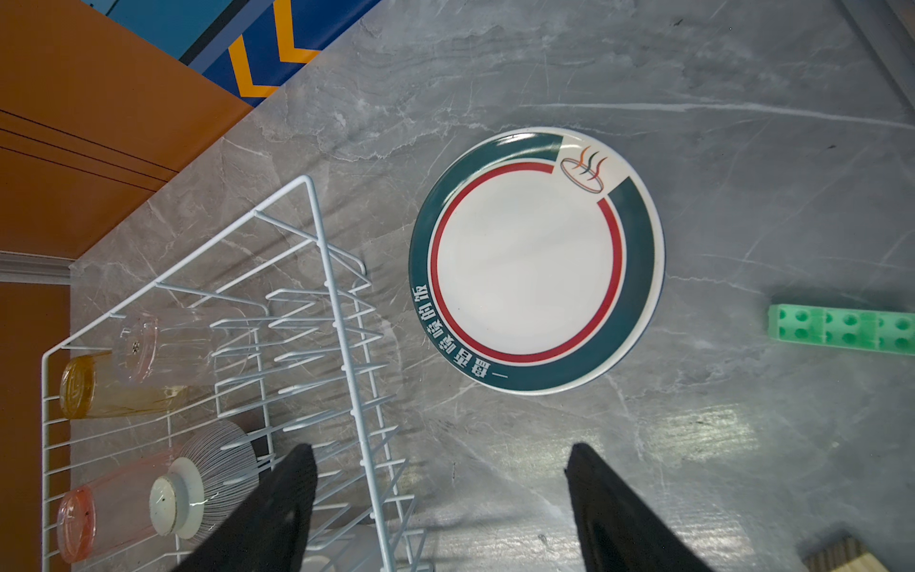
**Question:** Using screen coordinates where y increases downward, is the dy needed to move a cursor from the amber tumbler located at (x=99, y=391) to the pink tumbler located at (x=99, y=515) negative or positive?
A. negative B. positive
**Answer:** B. positive

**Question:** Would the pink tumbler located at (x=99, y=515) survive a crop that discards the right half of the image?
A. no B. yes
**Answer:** B. yes

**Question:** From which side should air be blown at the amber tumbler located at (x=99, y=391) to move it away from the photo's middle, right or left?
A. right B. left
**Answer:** A. right

